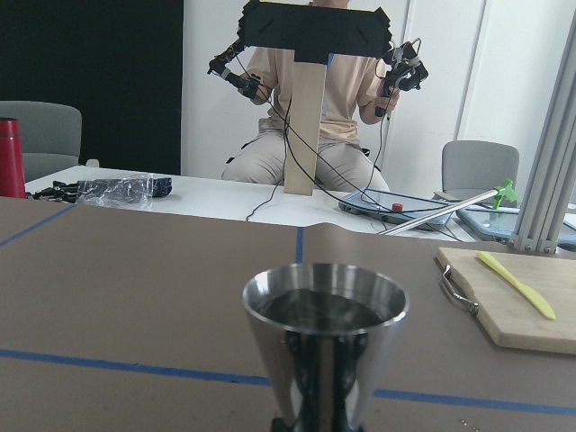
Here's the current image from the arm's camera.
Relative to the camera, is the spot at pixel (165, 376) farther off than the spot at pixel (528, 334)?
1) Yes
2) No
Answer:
2
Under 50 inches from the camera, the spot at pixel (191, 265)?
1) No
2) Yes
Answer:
2
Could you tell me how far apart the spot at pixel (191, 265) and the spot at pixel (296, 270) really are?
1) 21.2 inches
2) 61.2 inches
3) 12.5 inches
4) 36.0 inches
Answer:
3
